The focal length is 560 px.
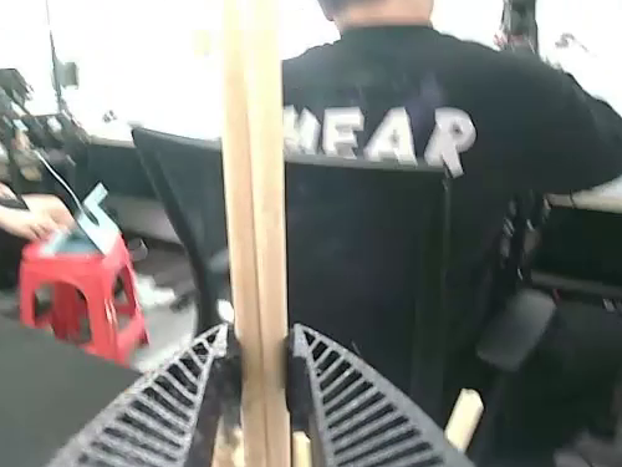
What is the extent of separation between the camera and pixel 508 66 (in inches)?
22.14

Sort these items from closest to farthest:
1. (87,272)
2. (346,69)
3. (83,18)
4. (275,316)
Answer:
(275,316) < (346,69) < (87,272) < (83,18)

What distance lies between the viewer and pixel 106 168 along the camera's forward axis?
2194mm

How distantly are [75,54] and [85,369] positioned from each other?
6.308 feet

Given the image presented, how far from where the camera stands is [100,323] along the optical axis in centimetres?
140.0

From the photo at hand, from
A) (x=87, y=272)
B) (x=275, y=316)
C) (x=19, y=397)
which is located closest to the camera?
(x=275, y=316)

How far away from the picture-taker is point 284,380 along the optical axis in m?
0.128

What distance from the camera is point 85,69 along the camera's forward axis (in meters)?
2.159

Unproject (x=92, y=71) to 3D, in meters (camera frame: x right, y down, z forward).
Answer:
(-0.840, -0.622, 2.170)

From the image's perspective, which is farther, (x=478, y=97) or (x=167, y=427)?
(x=478, y=97)

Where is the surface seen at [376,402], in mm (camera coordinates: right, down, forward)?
(11, 30, 99)

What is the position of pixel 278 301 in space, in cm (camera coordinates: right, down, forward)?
(-0.7, 1.5, 12.5)

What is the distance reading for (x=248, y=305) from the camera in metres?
0.124

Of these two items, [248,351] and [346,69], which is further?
[346,69]

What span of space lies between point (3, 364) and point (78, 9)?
1890 millimetres

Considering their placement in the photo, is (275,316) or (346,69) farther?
(346,69)

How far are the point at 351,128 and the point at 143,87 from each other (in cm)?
173.4

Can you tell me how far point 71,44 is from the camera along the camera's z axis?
2120mm

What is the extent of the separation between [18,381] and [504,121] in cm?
52.3

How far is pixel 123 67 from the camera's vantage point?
2.143 meters

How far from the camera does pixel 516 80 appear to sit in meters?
0.559

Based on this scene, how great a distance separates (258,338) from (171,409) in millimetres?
32
